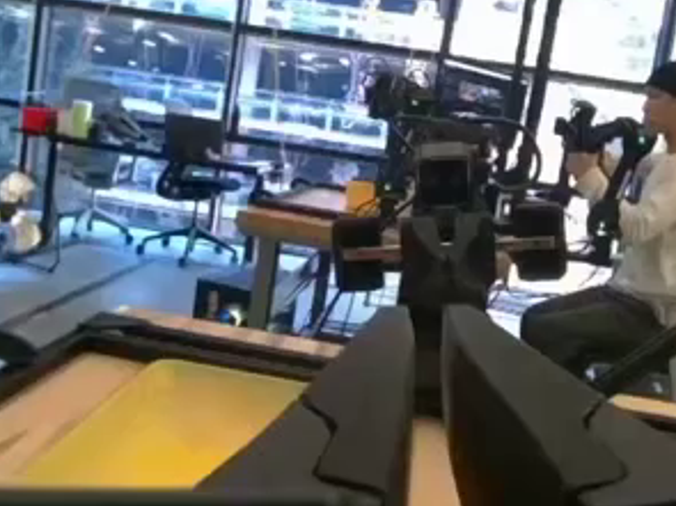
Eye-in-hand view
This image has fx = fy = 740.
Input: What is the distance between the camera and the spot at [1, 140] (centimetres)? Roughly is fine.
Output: 529 centimetres
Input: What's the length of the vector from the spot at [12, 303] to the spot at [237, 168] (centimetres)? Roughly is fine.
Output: 164 centimetres
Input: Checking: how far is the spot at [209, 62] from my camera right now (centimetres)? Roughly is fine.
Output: 515 centimetres
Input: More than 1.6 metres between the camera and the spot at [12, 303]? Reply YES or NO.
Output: YES
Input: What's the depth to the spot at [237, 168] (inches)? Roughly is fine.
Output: 188 inches
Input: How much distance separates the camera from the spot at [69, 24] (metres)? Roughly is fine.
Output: 5.24 metres
